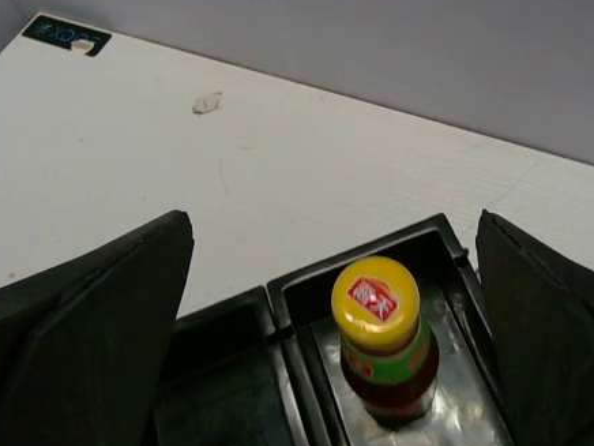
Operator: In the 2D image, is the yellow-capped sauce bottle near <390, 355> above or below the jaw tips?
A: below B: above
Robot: A
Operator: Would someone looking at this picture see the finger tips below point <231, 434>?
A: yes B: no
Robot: B
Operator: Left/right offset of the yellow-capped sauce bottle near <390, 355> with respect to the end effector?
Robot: right: 2 cm
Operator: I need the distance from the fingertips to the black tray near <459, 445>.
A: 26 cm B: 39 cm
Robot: A
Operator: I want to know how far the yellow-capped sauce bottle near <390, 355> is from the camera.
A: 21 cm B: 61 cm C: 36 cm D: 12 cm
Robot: A
